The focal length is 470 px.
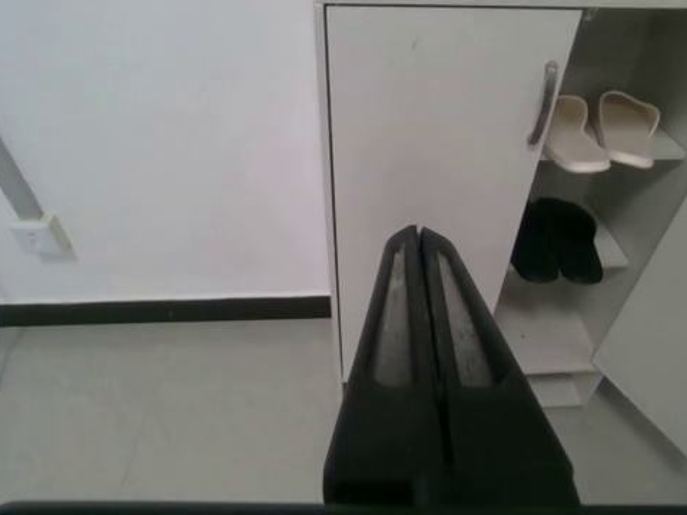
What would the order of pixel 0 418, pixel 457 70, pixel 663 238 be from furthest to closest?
pixel 0 418, pixel 663 238, pixel 457 70

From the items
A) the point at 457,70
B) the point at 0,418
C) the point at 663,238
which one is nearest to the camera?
the point at 457,70

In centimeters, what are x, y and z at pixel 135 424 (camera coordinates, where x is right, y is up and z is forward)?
(-39.3, -31.7, 92.0)

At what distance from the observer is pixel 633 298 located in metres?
0.70

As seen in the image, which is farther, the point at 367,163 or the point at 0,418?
the point at 0,418

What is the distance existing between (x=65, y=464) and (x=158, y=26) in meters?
0.76

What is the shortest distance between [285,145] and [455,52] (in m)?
0.42

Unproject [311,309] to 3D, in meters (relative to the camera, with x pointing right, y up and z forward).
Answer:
(-0.070, -0.116, 1.058)

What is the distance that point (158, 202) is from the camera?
875 millimetres

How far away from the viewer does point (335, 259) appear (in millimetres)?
585

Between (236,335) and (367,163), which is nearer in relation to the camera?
(367,163)

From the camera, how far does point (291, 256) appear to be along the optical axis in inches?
37.98

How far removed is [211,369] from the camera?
0.99 meters

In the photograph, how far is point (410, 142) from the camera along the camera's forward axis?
49.1cm

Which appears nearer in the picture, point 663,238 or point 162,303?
point 663,238

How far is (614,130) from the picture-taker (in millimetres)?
600

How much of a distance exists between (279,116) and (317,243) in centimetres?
26.6

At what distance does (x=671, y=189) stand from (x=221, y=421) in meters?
0.86

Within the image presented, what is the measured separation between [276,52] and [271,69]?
1.06 inches

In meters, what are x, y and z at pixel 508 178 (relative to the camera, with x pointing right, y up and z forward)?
(0.190, 0.092, 0.530)

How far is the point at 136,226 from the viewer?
0.91 m

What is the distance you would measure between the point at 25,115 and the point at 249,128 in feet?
1.11

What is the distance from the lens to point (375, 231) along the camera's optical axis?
1.866 ft
